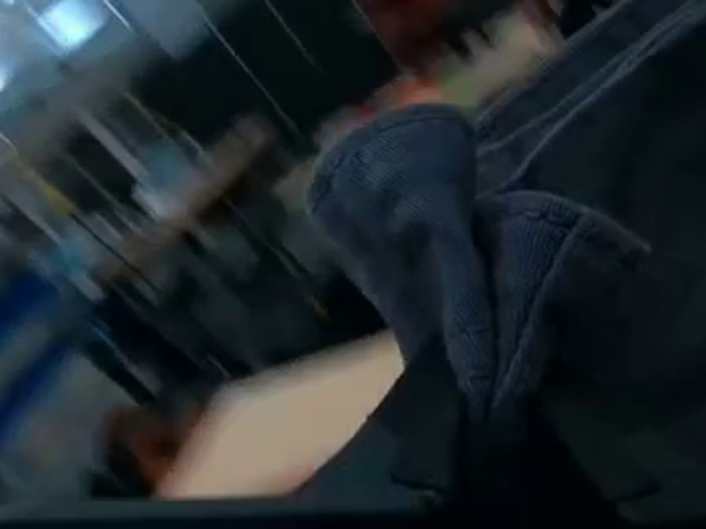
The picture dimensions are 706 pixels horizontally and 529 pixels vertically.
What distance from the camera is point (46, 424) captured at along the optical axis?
388.6 centimetres

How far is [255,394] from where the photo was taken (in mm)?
1371

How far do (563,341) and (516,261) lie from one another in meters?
0.02

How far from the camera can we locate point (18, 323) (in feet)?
13.68

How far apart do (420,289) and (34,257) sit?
180.27 inches

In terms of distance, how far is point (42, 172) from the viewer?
14.079 feet

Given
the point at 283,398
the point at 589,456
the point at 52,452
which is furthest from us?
the point at 52,452

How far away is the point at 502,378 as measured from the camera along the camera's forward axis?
8.6 cm

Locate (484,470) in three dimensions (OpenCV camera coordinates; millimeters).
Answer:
(17, 26, 81)

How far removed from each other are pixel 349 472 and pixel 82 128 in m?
4.59

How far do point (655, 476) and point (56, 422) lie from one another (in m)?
4.26

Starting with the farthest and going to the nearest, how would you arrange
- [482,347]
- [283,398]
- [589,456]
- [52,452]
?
[52,452] → [283,398] → [482,347] → [589,456]

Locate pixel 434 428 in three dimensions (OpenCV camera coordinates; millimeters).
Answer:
(9, 18, 72)

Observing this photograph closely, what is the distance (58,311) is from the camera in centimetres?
412.5

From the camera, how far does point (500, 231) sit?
9.6cm

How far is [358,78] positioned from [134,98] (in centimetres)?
144.8

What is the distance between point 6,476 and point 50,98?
7.379ft

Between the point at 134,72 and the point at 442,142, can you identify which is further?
the point at 134,72

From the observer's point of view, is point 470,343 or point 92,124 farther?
point 92,124

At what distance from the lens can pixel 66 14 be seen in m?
4.25

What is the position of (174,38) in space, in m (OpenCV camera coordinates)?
(-1.095, -1.409, 4.190)

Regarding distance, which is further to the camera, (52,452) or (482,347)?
(52,452)

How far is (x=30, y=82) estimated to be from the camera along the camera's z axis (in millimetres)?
4286
